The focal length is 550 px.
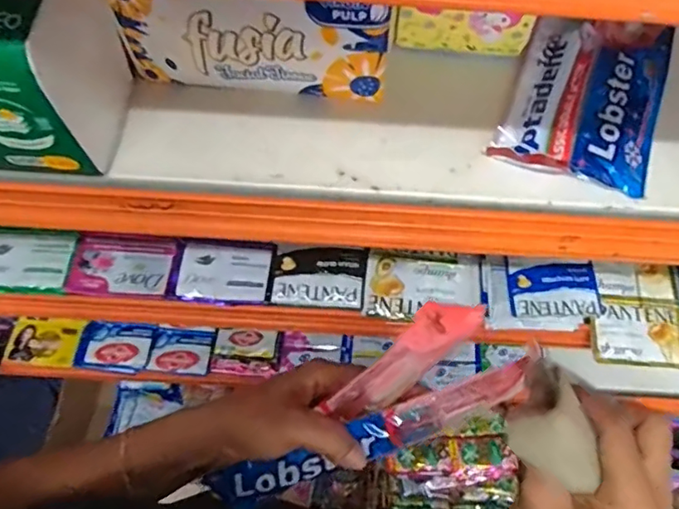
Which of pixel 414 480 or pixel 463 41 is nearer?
pixel 463 41

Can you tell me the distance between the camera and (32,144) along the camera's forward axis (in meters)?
0.330

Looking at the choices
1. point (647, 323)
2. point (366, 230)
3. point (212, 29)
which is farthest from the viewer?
point (647, 323)

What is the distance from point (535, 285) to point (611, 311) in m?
0.079

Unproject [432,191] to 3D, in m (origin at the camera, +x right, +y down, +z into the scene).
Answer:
(0.062, -0.042, 0.366)

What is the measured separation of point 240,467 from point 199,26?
27.3cm

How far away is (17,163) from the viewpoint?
35.3 cm

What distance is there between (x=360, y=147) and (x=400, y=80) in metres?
0.148

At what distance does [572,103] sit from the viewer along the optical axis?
37.7 centimetres

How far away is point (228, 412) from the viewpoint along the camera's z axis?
1.137ft

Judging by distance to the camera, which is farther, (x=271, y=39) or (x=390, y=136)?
(x=390, y=136)

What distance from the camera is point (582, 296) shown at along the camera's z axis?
20.84 inches

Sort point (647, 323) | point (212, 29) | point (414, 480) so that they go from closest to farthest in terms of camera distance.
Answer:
point (212, 29), point (647, 323), point (414, 480)

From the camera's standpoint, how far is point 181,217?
1.266ft

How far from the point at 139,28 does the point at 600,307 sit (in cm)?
45.9

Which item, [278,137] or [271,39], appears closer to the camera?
[271,39]

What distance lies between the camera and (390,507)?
1111 mm

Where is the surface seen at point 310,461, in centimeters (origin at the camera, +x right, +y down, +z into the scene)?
(-1.8, 12.8, 34.5)

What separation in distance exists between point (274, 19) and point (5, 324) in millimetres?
756

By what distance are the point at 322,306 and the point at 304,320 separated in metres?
0.025

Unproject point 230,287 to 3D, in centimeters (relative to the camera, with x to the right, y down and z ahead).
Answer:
(-10.5, 3.2, 54.9)

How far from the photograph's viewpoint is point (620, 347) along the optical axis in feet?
1.690

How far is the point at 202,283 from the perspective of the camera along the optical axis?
0.554 metres
